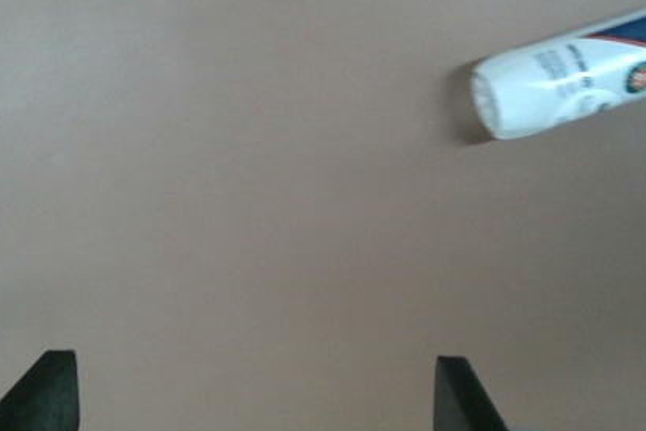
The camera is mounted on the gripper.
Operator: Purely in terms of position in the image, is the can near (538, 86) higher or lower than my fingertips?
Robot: Higher.
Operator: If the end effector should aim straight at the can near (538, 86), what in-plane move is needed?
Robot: Right 20.9 cm, then up 9.3 cm.
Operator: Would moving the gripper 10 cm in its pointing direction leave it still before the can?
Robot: Yes.
